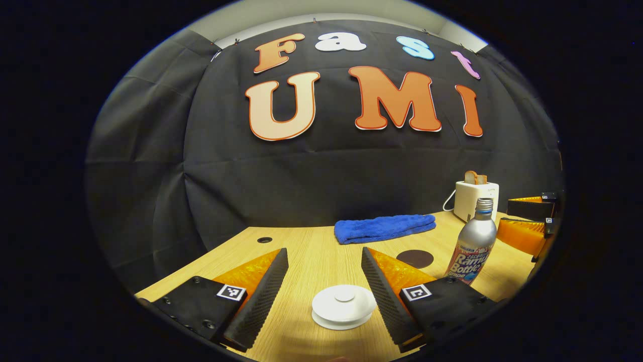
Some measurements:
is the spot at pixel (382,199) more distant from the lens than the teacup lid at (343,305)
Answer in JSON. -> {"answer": true}
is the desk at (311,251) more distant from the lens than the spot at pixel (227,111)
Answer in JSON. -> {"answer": false}
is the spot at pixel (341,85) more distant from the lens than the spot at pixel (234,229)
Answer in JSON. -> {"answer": false}
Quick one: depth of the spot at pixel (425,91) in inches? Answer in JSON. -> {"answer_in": 16.9}
